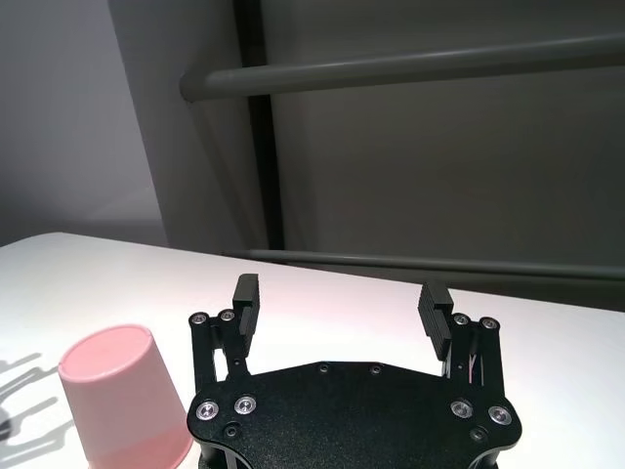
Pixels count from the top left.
The depth of the cup at column 124, row 396 is 212 millimeters.
Between the spot at column 220, row 415 and the spot at column 28, row 285, the one that lies farther from the camera is the spot at column 28, row 285.
Ranking the spot at column 559, row 409 and the spot at column 469, row 431 by depth, the farther comes out as the spot at column 559, row 409.
As far as I can tell, the spot at column 514, row 425 is 102 millimeters from the camera.
The image puts the spot at column 48, row 210 at a depth of 753 millimeters.
As far as I can tell, the spot at column 560, row 208 is 800 millimeters from the camera.
